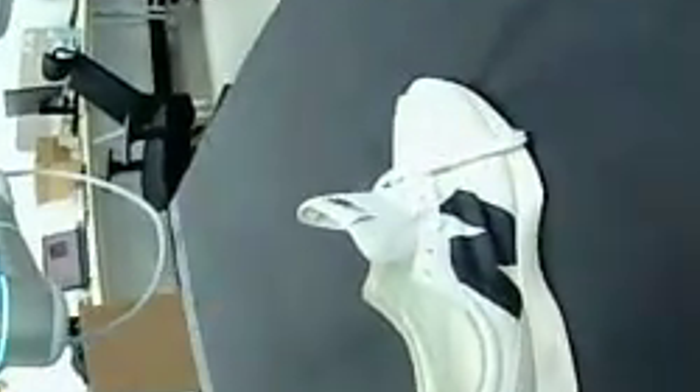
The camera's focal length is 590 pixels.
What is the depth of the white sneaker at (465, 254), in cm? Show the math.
Actual size ≈ 14.2 cm
Edge pixels: (370, 305), (538, 217)
Size in the image = √((538 - 370)² + (305 - 217)²) = 190 px
Depth = focal length · actual size / size in the image = 590 · 14.2 / 190 = 44.1 cm
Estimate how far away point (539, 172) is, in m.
0.43
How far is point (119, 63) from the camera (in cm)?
381.5
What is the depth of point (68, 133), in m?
3.17
